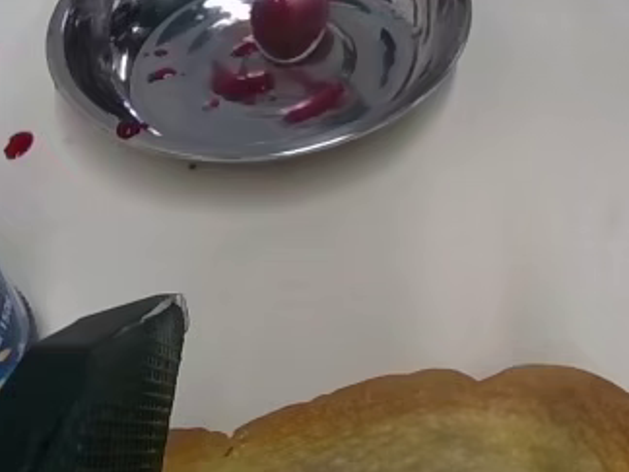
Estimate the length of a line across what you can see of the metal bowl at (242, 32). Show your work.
Real span ≈ 13.9 cm
Opposite edges: (49, 32), (466, 32)
Span in the image = 466 - 49 = 417 px
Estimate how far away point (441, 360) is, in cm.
20.1
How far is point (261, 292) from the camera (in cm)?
21.6
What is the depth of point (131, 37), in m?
0.278
